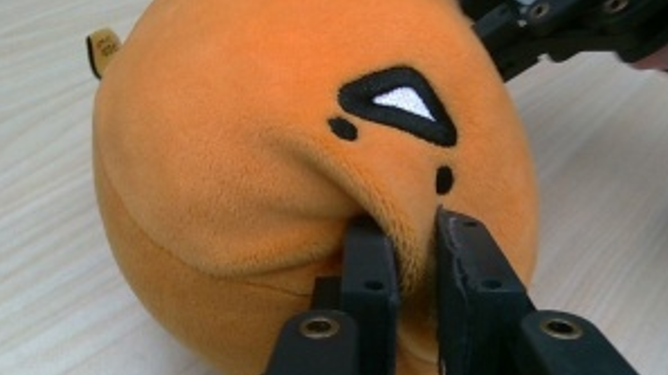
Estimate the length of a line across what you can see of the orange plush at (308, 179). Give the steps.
True size ≈ 10.4 cm
Edge pixels: (97, 179), (534, 179)
Apparent size = 534 - 97 = 437 px
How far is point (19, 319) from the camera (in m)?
0.16
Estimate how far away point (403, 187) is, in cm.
9.3
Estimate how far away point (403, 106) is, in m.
0.10
